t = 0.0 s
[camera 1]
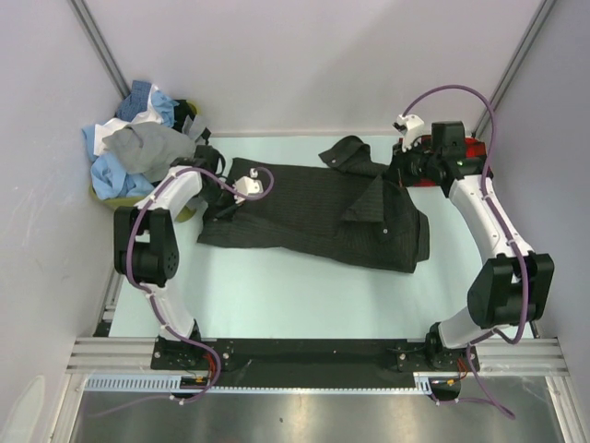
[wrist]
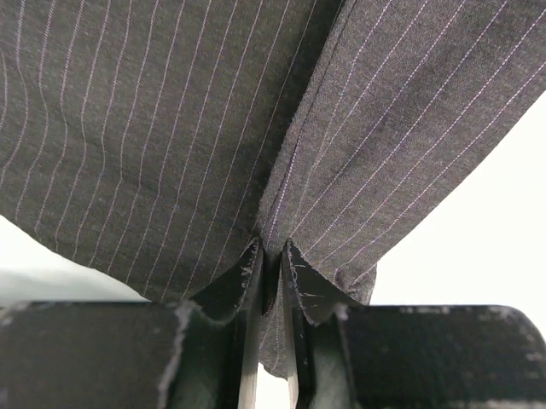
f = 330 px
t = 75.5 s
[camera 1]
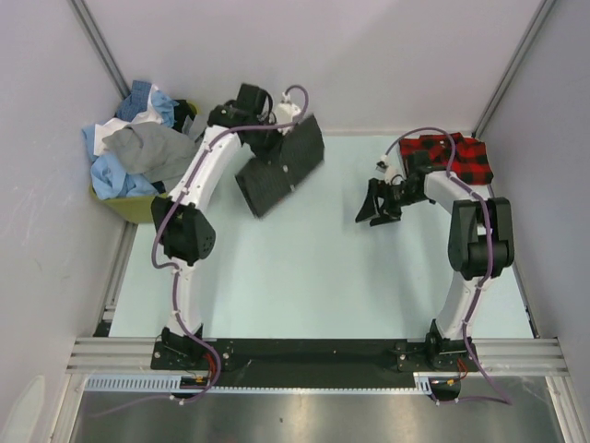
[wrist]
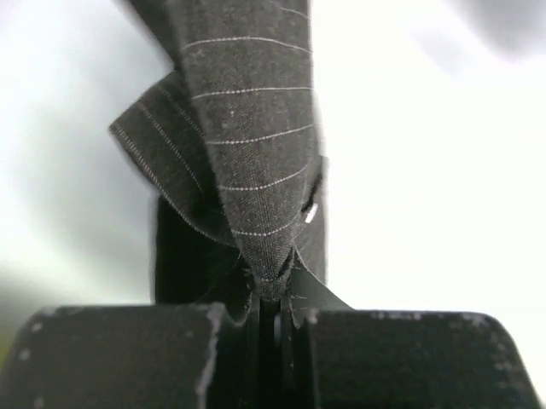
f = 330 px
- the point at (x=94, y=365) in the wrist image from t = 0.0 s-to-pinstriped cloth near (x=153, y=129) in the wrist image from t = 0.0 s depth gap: 14.7 centimeters
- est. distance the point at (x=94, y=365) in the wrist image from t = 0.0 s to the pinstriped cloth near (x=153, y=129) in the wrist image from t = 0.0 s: 16.4 centimeters
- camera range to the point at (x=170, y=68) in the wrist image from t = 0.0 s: 16.5 centimeters
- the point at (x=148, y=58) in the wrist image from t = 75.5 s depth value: 29.6 centimeters
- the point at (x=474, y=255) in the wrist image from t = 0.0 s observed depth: 21.0 centimeters
